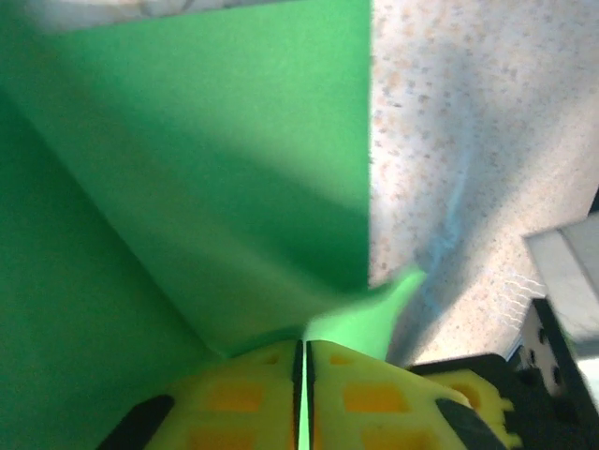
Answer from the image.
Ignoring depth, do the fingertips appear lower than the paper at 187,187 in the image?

Yes.

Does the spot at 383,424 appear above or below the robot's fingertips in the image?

The spot at 383,424 appears below the robot's fingertips in the image.

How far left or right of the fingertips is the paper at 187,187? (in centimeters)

Roughly 1.9 cm left for the paper at 187,187.

